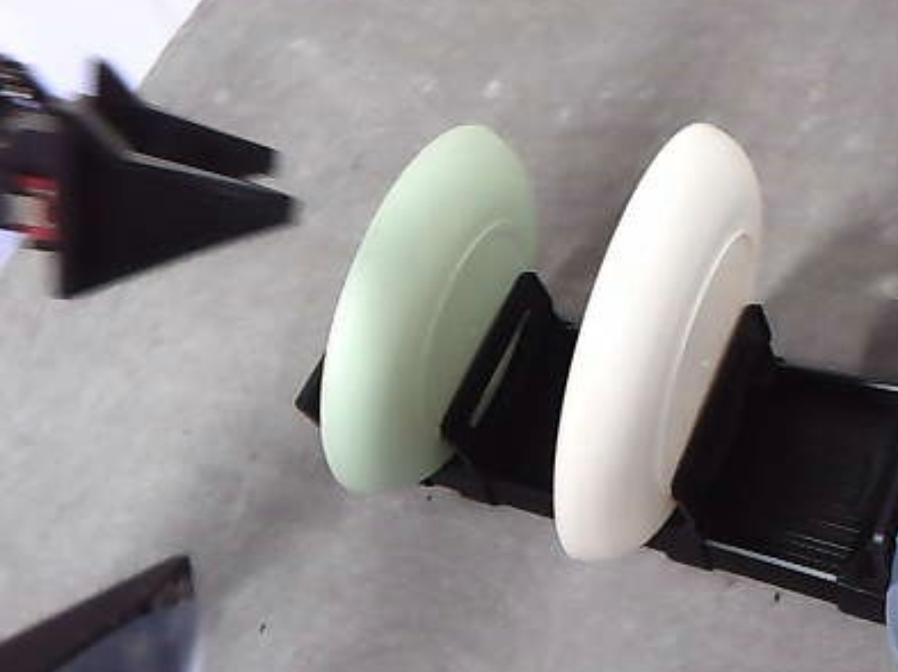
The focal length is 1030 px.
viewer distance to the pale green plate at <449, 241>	47.6cm
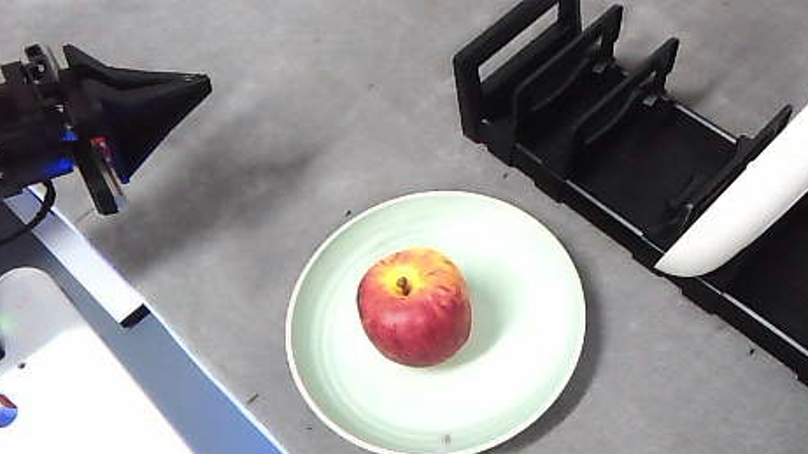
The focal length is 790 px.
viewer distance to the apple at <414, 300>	47.5cm
